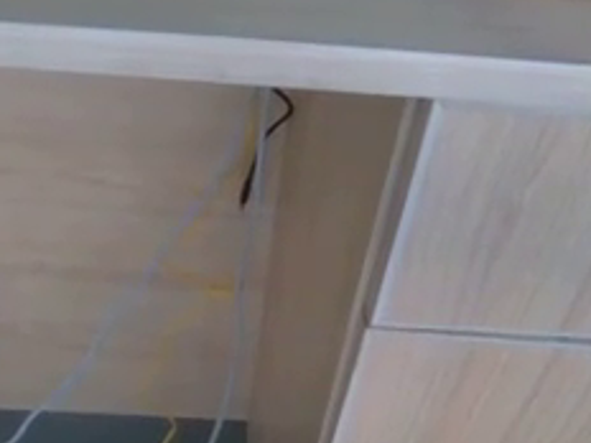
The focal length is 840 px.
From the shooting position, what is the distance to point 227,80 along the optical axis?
0.307 metres

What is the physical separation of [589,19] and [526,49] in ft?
0.135

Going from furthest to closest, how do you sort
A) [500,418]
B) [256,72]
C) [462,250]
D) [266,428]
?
[266,428] > [500,418] > [462,250] > [256,72]

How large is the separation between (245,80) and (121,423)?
0.978 metres

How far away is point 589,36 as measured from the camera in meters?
0.329

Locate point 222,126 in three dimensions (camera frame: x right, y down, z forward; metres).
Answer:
(-0.075, -0.096, 0.880)

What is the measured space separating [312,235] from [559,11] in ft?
0.982

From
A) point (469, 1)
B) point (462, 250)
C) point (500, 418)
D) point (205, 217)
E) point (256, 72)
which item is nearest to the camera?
point (256, 72)

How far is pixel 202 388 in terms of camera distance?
1166mm

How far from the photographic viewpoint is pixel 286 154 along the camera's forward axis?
0.838 m

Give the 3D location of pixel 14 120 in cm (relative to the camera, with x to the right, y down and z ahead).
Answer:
(-29.2, -10.3, 86.9)

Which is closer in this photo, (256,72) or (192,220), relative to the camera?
(256,72)

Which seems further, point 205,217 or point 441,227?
point 205,217

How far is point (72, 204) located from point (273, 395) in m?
0.327

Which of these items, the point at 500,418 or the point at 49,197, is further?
the point at 49,197

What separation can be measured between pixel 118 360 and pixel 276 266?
350 millimetres

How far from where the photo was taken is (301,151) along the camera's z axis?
0.711 m

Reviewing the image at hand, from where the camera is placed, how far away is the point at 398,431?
1.545ft

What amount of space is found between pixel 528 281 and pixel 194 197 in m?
0.597

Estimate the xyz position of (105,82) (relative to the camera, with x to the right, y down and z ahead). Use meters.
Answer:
(-0.189, -0.136, 0.843)

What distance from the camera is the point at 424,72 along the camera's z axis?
31.0cm

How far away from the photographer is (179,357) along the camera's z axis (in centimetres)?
112.3

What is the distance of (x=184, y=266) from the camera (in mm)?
1011
